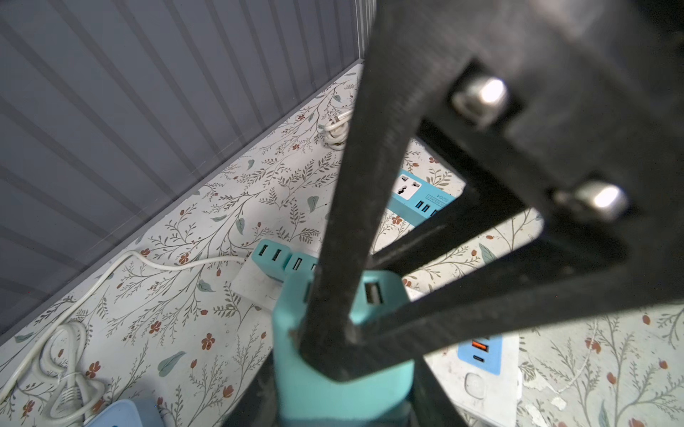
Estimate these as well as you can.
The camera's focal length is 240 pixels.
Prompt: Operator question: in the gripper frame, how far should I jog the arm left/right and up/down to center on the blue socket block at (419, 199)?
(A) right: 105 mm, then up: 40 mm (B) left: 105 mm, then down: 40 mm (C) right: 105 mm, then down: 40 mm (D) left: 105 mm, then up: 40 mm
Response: (C) right: 105 mm, then down: 40 mm

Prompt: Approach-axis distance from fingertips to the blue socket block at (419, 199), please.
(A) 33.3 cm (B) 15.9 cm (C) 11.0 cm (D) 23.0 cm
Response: (D) 23.0 cm

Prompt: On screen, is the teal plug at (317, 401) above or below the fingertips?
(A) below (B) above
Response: (A) below

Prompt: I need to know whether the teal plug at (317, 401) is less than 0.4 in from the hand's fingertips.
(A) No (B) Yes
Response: (A) No

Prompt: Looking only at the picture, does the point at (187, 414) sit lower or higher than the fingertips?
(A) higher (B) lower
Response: (B) lower

